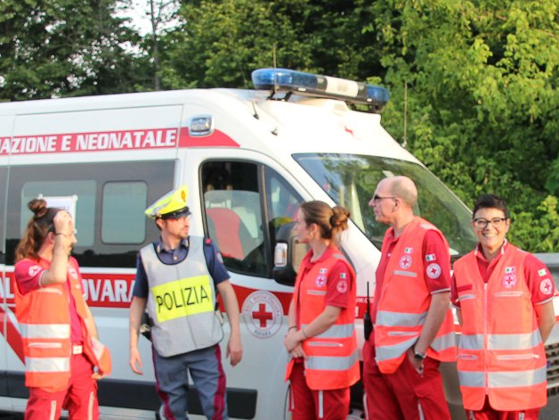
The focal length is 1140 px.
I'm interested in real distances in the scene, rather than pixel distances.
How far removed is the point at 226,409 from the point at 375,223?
4.71 feet

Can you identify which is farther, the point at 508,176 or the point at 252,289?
the point at 508,176

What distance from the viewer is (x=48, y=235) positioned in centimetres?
639

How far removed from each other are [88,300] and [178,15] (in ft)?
79.9

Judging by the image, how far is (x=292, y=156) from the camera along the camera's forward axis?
22.8 feet

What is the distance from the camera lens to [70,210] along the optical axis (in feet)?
25.4

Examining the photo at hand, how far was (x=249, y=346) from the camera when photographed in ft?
22.7

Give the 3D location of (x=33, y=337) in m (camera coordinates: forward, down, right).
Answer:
(6.30, 0.70, -1.33)

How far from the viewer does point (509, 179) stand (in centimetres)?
1096

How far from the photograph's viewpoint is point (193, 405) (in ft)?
23.5

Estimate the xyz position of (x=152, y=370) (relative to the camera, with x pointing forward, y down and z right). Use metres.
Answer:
(7.41, 1.04, -0.82)

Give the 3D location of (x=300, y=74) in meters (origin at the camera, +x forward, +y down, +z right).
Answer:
(7.61, -0.89, 0.14)

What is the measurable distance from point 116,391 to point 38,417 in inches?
48.7

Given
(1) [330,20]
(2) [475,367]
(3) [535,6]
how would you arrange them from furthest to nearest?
(1) [330,20] → (3) [535,6] → (2) [475,367]

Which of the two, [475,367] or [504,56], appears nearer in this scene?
[475,367]

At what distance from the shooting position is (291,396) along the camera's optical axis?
655 centimetres

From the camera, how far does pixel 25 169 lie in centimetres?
807

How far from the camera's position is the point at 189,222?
699 centimetres

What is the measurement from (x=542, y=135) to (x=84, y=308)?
6141 millimetres

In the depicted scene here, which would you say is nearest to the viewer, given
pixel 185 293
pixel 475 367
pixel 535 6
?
pixel 475 367

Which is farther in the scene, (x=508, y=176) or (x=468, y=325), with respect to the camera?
(x=508, y=176)

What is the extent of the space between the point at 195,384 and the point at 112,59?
2710 centimetres

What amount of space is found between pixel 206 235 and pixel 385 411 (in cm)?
179
